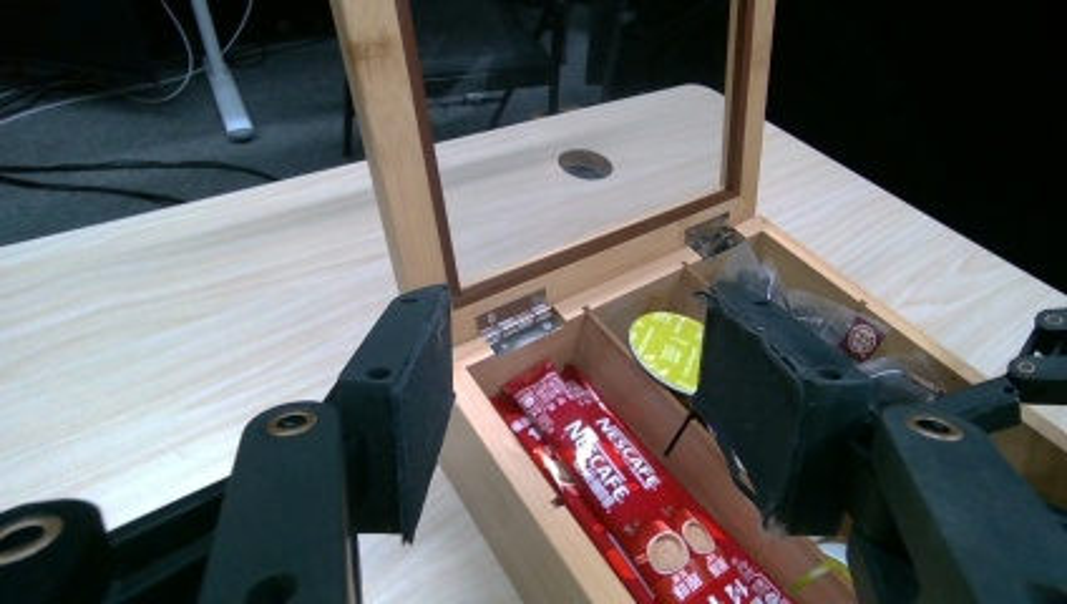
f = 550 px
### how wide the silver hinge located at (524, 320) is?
about 0.020 meters

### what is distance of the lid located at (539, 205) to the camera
about 0.250 meters

